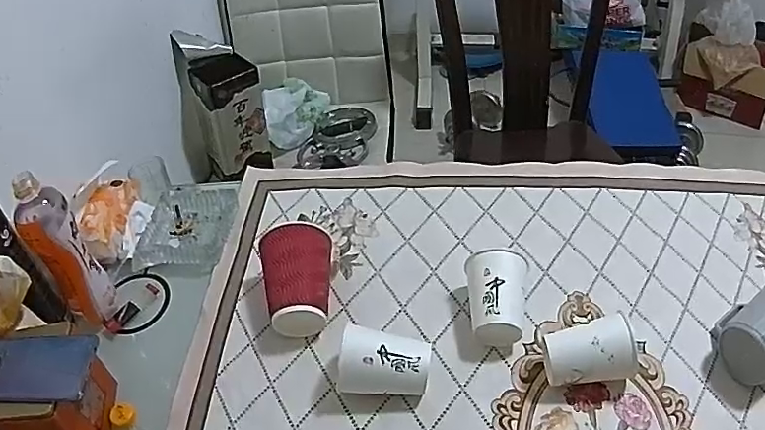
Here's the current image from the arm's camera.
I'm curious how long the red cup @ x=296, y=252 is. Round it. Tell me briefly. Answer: 13 cm end to end.
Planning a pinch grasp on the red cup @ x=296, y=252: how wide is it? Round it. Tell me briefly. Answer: 7 cm or so.
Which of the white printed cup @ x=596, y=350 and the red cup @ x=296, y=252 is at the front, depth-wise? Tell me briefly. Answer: That's the white printed cup.
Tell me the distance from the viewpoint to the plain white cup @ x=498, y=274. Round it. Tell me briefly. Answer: Roughly 64 cm.
